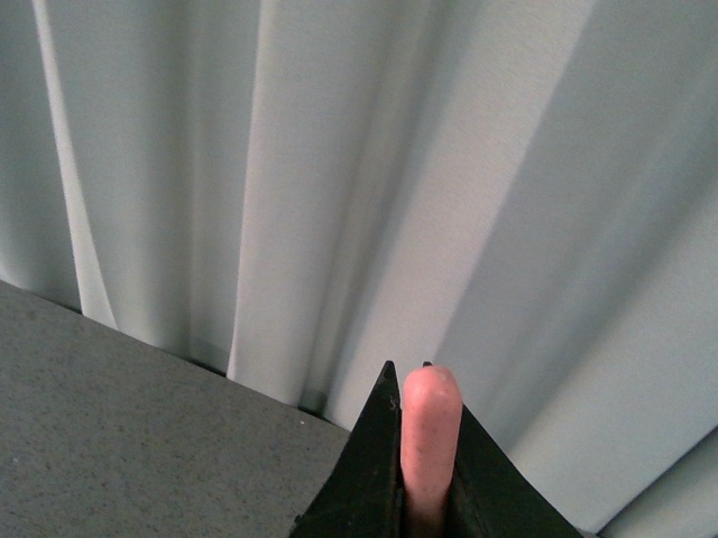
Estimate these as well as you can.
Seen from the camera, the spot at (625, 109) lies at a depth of 250 mm.
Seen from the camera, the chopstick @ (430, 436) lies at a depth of 68 mm.
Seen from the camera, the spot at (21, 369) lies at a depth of 447 mm.
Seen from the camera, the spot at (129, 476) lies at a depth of 391 mm.
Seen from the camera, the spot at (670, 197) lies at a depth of 287 mm.
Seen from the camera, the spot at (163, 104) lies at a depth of 362 mm.
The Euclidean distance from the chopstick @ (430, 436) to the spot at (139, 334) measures 516 mm.
